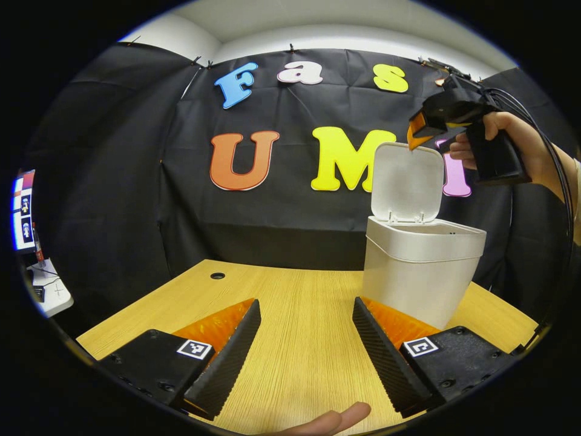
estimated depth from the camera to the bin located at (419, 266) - 8.2 inches
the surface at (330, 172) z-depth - 27.6 inches
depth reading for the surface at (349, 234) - 25.6 inches
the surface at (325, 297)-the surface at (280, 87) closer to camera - the surface at (325, 297)
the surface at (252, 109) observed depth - 27.8 inches
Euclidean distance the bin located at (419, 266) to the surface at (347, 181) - 21.3 inches
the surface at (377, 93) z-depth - 26.0 inches
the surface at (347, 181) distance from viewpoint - 27.4 inches
